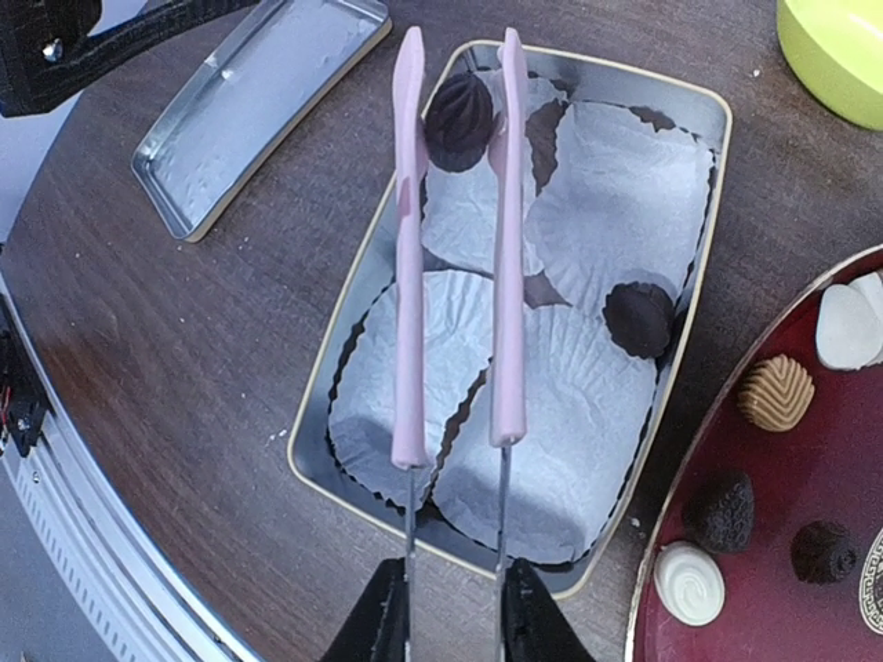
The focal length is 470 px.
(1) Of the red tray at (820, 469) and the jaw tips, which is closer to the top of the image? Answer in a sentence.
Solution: The red tray at (820, 469) is closer to the top edge than the jaw tips.
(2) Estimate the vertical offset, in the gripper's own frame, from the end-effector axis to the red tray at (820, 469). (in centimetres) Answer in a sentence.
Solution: In the gripper's own frame, the vertical correction needed to align with the red tray at (820, 469) is 2.7 centimetres down.
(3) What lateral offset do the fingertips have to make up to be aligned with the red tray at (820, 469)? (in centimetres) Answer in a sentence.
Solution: To be in line with the red tray at (820, 469), the fingertips should slide 15.5 centimetres right.
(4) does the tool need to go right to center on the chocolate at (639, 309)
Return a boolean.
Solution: true
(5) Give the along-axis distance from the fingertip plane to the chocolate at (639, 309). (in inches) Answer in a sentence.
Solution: Ignoring sideways offset, the chocolate at (639, 309) is ahead of the fingertips along the approach axis by 3.5 inches.
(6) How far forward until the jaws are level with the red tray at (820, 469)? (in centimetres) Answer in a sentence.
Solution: The forward distance from the fingertips along the approach axis to the red tray at (820, 469) is 5.0 centimetres.
